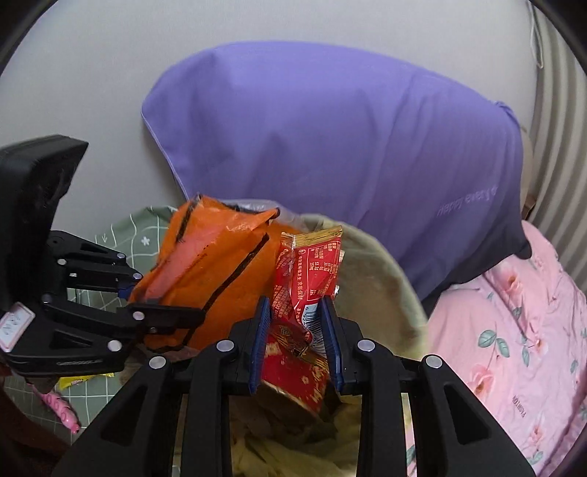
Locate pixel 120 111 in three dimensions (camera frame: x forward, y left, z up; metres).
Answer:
(0.223, 0.264, 0.207)

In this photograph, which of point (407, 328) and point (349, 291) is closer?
point (407, 328)

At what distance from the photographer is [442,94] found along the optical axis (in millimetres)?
284

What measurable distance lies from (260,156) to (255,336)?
19.9cm

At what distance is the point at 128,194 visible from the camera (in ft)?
1.026

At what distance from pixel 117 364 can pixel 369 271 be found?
6.73 inches

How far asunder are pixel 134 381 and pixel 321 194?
0.826 ft

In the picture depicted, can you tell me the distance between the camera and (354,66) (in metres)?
0.234

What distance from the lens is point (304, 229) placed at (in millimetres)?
193

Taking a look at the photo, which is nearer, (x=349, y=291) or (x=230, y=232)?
(x=230, y=232)

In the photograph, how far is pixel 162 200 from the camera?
13.71 inches

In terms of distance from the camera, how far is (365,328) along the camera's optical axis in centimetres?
15.4

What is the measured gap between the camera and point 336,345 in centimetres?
8.1

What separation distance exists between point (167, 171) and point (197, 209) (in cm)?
26.5

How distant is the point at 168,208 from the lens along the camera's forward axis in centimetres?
31.2

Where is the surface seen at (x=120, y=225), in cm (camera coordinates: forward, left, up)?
(31.1, 29.9, 3.8)

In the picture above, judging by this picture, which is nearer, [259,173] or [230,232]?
[230,232]

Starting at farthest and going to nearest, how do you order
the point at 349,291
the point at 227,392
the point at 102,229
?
the point at 102,229
the point at 349,291
the point at 227,392

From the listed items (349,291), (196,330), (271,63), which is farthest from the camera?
(271,63)

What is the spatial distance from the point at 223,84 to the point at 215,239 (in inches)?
8.20

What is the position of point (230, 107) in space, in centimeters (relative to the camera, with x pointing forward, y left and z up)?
(21.6, 7.1, 15.9)

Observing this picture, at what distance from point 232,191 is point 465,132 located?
45.2cm

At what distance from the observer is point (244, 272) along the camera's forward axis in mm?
138
